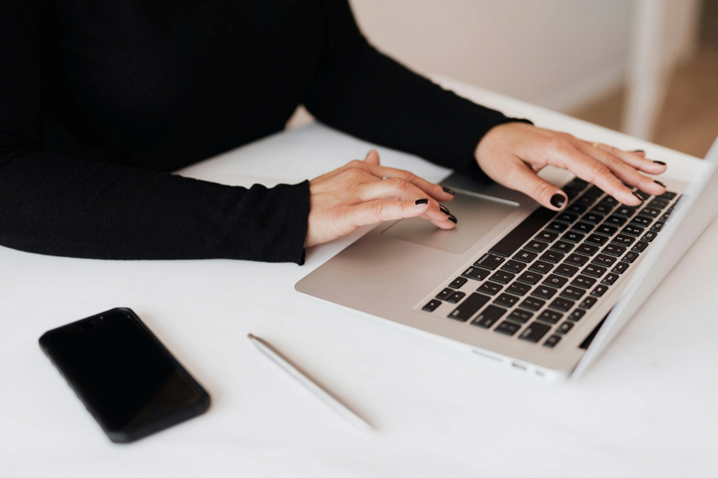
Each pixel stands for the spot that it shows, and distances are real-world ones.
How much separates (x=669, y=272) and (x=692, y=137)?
7.18 ft

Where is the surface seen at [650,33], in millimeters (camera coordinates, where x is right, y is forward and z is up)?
(1131, 2525, 797)

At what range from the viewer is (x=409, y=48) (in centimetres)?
207

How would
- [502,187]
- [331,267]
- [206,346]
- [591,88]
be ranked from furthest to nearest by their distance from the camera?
[591,88] → [502,187] → [331,267] → [206,346]

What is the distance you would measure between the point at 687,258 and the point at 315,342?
1.22ft

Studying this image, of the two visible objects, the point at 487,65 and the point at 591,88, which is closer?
the point at 487,65

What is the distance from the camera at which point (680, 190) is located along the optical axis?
2.44 ft

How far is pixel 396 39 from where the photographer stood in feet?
6.59

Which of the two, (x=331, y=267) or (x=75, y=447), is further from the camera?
(x=331, y=267)

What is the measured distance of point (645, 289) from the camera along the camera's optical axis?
1.70ft

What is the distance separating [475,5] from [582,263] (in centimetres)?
185

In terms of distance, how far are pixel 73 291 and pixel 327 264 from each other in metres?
0.24

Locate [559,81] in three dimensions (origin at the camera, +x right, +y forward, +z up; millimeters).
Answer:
(850, 2758, 667)

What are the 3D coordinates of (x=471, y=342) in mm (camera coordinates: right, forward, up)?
(87, 504, -81)

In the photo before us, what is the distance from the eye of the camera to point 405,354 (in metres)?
0.52

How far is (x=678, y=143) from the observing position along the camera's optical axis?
8.11ft

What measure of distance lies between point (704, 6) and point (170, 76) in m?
3.16

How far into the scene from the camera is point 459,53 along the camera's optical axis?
2270mm

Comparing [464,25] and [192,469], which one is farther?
[464,25]

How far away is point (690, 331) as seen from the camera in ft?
1.75

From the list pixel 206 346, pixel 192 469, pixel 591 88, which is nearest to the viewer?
pixel 192 469

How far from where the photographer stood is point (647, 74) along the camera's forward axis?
2568 millimetres

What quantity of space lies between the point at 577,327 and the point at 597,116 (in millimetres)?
2473
